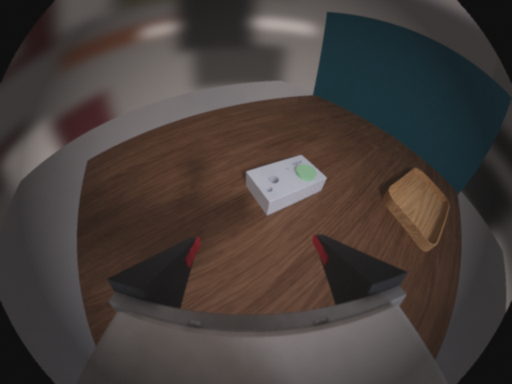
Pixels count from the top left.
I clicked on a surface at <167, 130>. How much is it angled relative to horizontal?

0 deg

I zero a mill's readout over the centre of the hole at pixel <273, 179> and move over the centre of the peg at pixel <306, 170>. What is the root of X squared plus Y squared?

6 cm

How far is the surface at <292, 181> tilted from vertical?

90 deg

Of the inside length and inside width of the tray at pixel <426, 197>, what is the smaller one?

17 cm

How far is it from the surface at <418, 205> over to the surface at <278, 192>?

38 cm

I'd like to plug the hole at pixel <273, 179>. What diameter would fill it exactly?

2 cm

